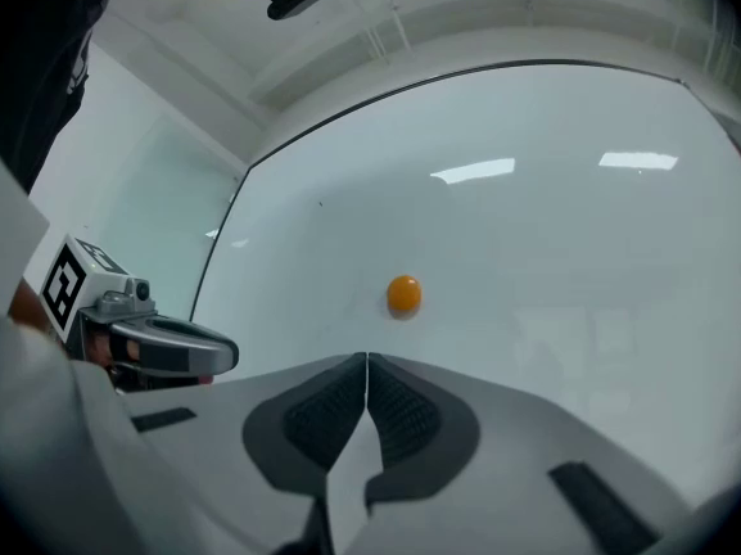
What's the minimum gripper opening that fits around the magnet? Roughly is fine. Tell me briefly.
Something like 3 centimetres.
